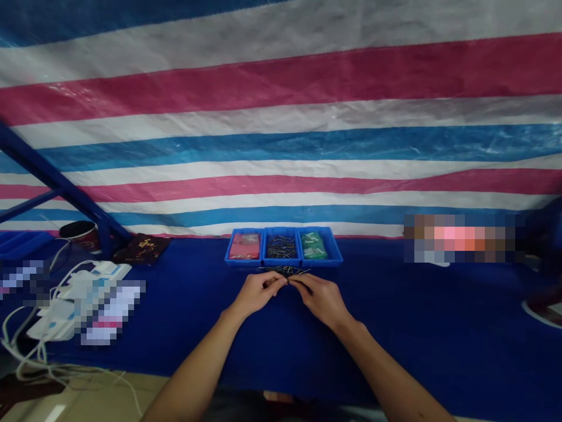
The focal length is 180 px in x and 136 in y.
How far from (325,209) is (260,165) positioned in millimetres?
252

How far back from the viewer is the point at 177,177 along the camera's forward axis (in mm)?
438

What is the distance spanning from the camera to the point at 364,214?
54.9cm

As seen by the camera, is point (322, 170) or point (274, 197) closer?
point (322, 170)

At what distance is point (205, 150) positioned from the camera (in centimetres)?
40.4

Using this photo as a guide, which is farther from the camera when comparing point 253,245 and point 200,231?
point 200,231

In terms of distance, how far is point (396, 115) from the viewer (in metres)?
0.337

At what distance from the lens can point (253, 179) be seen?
0.473 m

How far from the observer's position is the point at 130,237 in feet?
1.867

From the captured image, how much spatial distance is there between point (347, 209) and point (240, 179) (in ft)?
1.051

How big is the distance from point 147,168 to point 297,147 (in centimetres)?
36.4

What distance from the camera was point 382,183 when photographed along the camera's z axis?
0.461m

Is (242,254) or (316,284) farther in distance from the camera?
(242,254)

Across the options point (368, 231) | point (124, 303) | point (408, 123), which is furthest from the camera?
point (368, 231)

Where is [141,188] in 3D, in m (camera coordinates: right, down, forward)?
(-0.375, -0.080, 0.442)

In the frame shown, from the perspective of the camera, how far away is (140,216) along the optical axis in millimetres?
519

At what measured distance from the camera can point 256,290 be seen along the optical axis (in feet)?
1.241

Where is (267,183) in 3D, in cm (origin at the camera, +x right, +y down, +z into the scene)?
(-3.9, -9.7, 48.1)

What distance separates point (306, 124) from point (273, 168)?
5.46 inches

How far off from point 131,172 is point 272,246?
45.7cm

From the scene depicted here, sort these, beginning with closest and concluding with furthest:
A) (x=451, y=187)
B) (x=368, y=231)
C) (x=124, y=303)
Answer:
(x=124, y=303) → (x=451, y=187) → (x=368, y=231)

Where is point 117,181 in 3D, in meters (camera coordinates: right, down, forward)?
(-0.421, -0.102, 0.416)

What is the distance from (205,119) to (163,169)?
19.4cm
